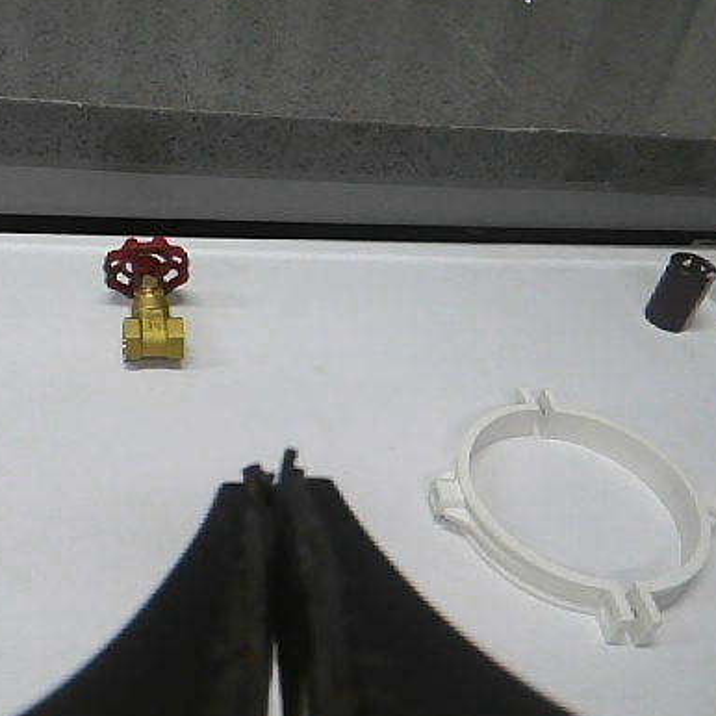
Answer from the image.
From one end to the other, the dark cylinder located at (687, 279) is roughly 0.051 m.
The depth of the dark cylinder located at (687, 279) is 0.589 m.
